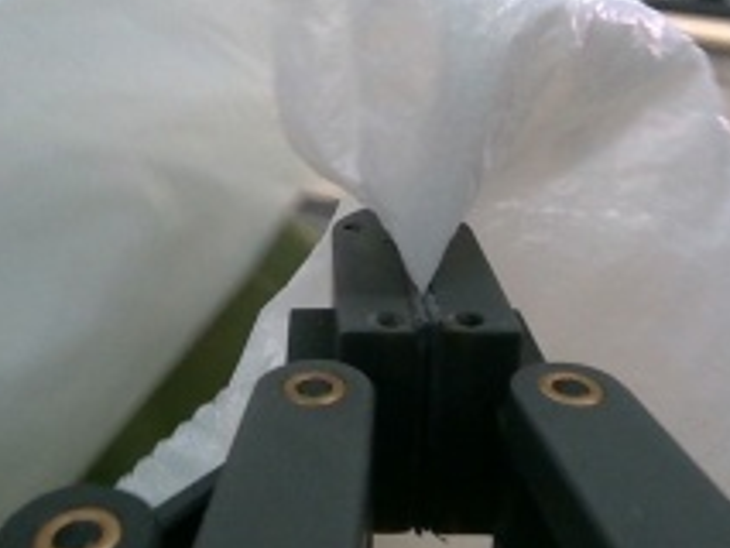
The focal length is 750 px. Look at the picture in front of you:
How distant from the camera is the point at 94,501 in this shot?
5.8 centimetres

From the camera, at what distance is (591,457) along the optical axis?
6.4 centimetres

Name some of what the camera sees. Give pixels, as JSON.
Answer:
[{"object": "bucket", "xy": [186, 364]}, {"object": "bag", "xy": [121, 155]}]

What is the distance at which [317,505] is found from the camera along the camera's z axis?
58 mm

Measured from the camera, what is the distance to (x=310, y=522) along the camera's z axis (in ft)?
0.184

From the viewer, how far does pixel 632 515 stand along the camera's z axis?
0.058m

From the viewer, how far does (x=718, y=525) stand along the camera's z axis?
0.058 metres

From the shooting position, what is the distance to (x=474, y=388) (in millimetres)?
81
